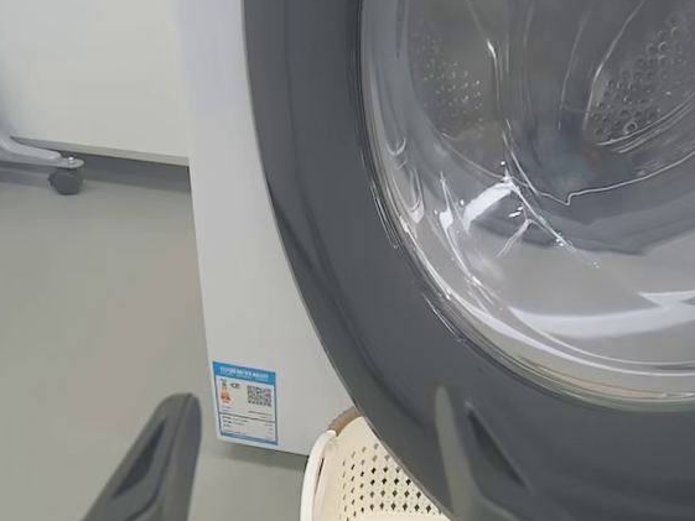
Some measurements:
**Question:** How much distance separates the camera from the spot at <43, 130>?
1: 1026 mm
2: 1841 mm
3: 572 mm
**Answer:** 1: 1026 mm

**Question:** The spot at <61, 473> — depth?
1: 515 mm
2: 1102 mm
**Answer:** 1: 515 mm

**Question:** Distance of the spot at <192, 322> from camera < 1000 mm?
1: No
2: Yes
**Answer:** 2: Yes

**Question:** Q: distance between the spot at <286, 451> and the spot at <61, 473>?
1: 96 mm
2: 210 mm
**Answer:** 2: 210 mm

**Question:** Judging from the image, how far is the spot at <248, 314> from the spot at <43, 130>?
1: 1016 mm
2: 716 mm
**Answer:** 2: 716 mm

